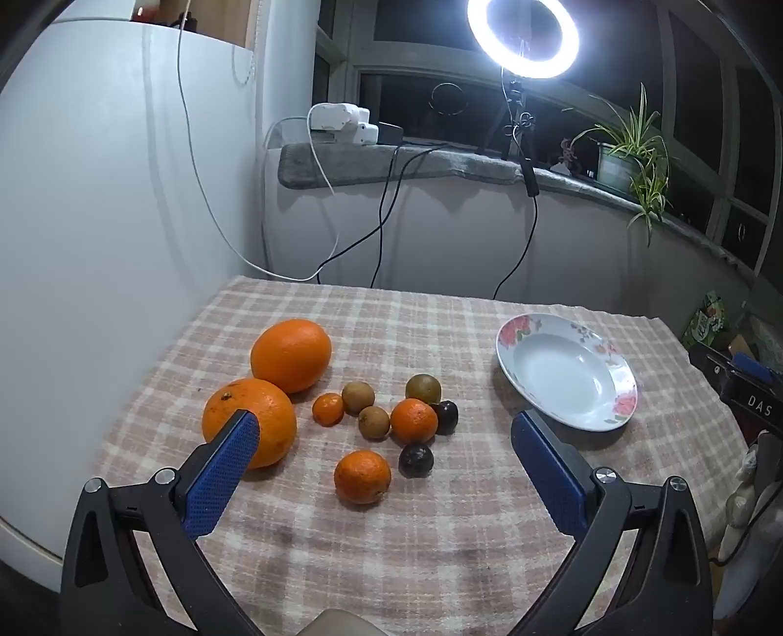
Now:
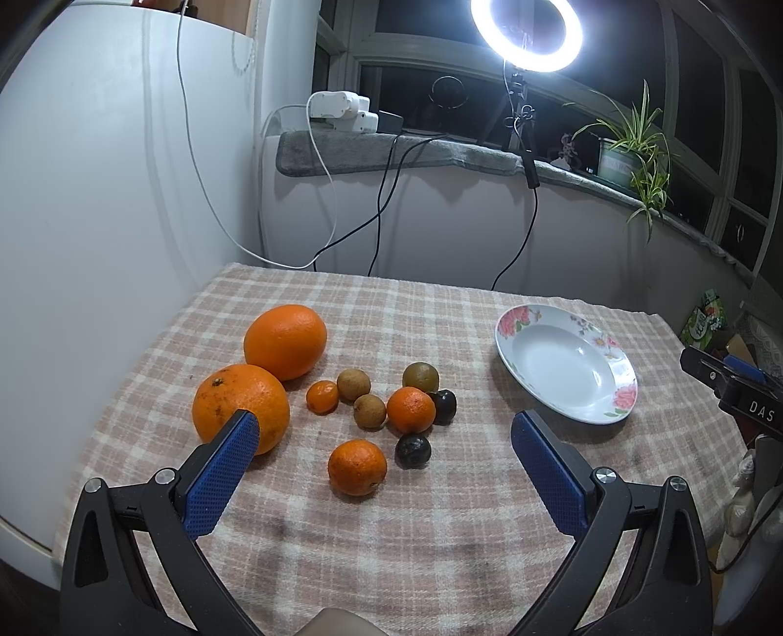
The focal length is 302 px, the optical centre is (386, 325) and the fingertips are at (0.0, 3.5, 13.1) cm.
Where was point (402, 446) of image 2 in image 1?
[406, 456]
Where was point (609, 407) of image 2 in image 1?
[609, 414]
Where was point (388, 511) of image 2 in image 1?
[393, 519]
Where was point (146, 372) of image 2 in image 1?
[155, 385]
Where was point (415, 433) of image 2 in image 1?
[418, 443]
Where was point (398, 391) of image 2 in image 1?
[402, 402]
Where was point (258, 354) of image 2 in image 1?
[265, 368]
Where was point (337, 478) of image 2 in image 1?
[344, 487]
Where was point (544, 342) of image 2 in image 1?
[545, 351]
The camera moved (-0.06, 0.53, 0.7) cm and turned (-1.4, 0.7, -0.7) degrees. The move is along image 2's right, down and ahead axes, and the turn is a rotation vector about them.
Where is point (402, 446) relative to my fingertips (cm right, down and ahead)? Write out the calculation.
Match in image 1: (406, 456)
Lens distortion: small
Without the rotation = (406, 456) rotated by (1.4, -0.7, 0.7) degrees = (401, 447)
Parallax in x = 401 - 402 = -1 px, too small to triangulate
Estimated depth ≈ 19.9 cm
Right of the camera ≈ 1.1 cm
Down from the camera ≈ 8.5 cm
Offset = (right, down, depth) - fingertips = (1.1, 8.5, 19.9) - (0.0, 3.5, 13.1) = (1.1, 5.0, 6.8) cm
Would closing now pinch that exact spot? no
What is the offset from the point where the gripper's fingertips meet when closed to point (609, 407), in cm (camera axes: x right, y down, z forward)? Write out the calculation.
Match in image 1: (609, 414)
Lens distortion: too large to triangulate
Estimated depth ≈ 22.6 cm
Right of the camera ≈ 21.7 cm
Down from the camera ≈ 8.0 cm
Offset = (right, down, depth) - fingertips = (21.7, 8.0, 22.6) - (0.0, 3.5, 13.1) = (21.7, 4.5, 9.5) cm
Would closing now pinch that exact spot? no
